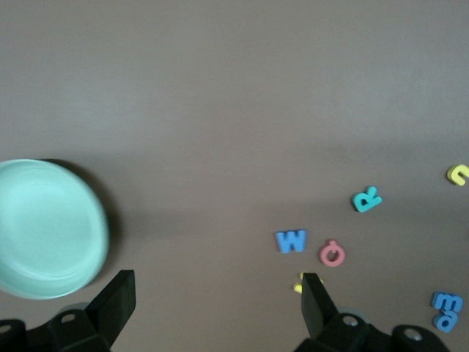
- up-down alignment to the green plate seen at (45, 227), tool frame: Down by 0.028 meters
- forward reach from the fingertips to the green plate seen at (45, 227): 0.236 meters
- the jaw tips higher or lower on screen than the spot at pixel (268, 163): Lower
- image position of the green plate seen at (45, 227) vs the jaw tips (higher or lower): Higher
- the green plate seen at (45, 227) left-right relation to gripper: Left
